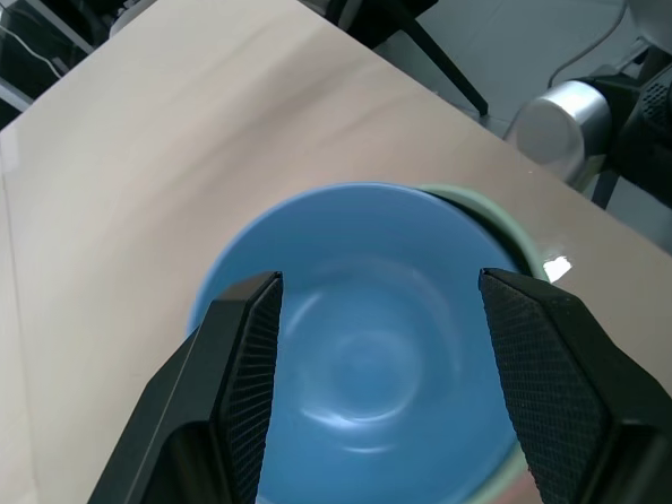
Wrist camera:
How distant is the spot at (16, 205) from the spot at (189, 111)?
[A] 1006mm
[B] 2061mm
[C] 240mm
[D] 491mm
C
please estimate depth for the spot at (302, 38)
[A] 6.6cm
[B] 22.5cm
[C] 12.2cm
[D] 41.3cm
D
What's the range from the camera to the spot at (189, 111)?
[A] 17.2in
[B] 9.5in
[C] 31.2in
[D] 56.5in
A
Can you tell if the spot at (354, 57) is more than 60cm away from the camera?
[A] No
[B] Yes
A
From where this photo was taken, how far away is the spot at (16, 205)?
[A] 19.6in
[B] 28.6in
A
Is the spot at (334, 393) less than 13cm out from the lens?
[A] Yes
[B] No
B
